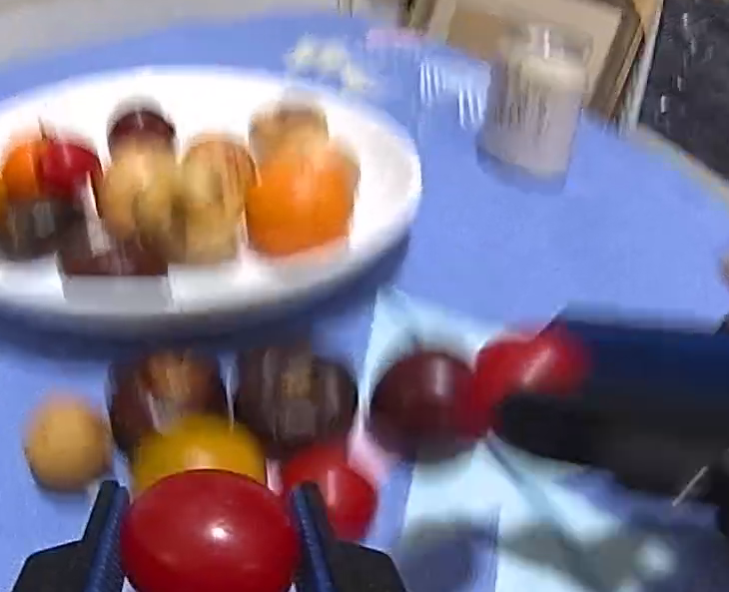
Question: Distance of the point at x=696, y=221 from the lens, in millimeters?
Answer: 396

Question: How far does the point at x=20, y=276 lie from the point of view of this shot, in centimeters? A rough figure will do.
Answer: 23

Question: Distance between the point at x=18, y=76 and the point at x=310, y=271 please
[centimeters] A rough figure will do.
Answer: 41

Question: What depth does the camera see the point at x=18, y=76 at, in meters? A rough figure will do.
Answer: 0.45

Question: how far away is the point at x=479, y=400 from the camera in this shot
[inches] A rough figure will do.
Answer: 5

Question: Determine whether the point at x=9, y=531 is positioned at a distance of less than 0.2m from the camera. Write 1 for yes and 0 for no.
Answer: 1

